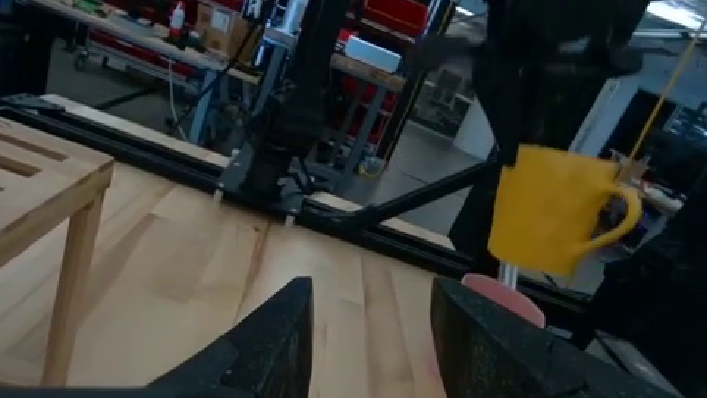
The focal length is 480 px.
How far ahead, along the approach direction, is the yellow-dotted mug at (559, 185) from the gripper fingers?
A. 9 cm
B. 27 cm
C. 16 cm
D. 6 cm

B. 27 cm

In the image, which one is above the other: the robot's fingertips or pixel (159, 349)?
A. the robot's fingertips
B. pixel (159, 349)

A. the robot's fingertips

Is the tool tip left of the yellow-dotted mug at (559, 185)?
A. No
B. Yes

B. Yes

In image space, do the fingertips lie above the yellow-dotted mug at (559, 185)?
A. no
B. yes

A. no

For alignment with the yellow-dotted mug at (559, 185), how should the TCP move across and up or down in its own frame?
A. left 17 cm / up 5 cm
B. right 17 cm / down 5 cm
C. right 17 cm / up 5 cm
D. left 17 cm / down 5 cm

B. right 17 cm / down 5 cm

